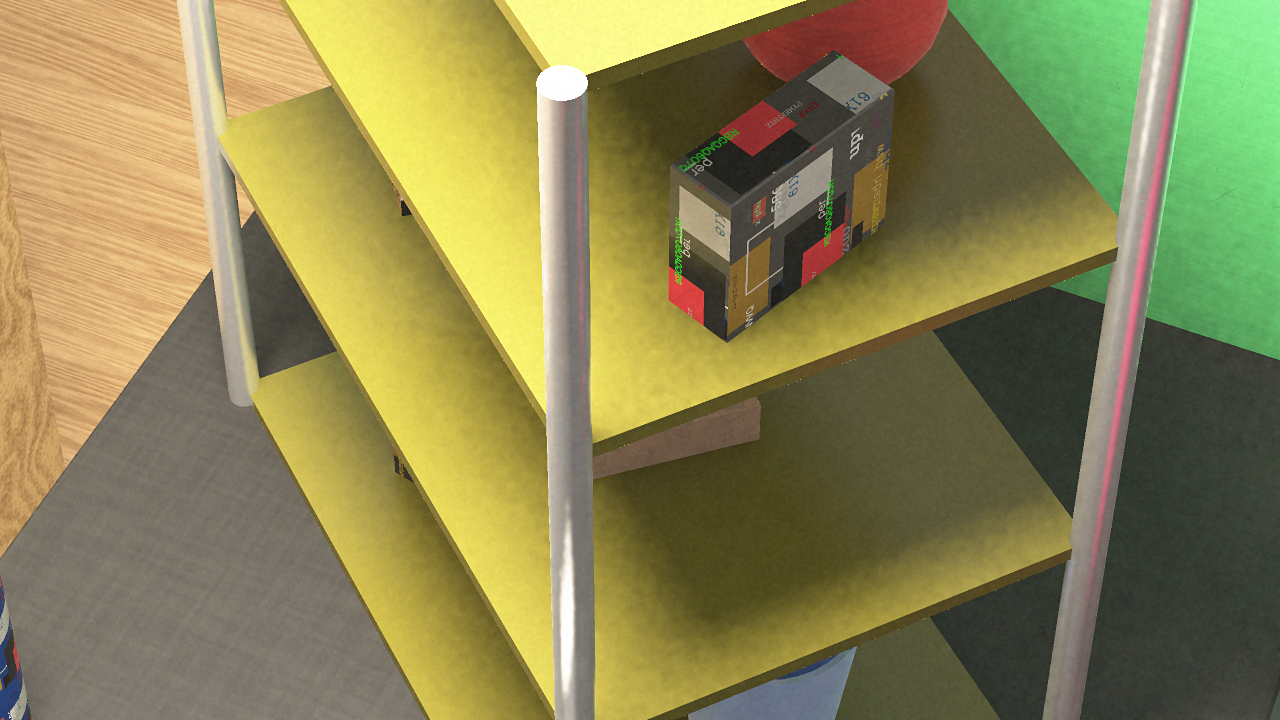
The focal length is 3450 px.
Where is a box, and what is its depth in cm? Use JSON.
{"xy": [779, 194], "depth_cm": 120.8}
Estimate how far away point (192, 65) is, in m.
1.53
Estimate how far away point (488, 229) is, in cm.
127.9
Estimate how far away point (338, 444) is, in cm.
167.7
